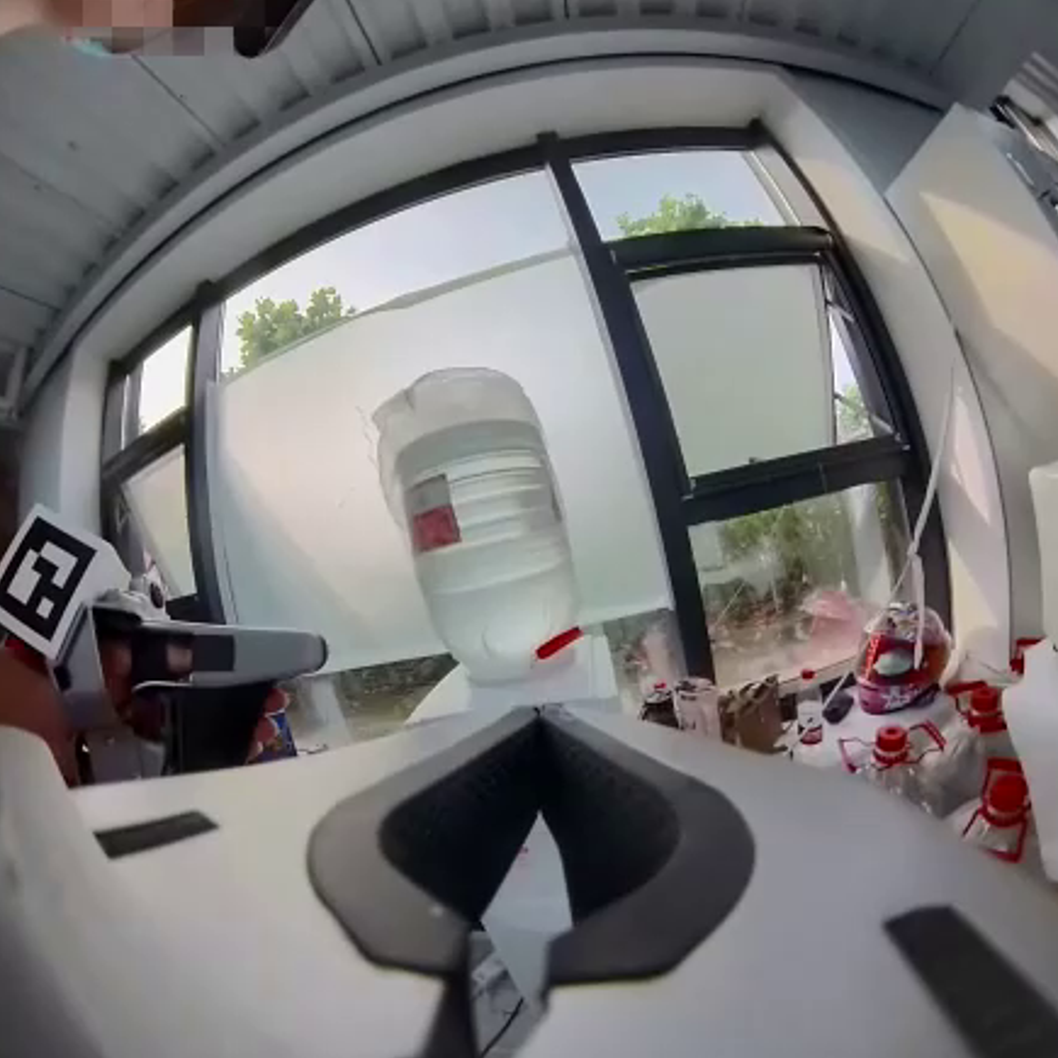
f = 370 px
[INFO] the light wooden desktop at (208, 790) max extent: not in frame
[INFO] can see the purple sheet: nope
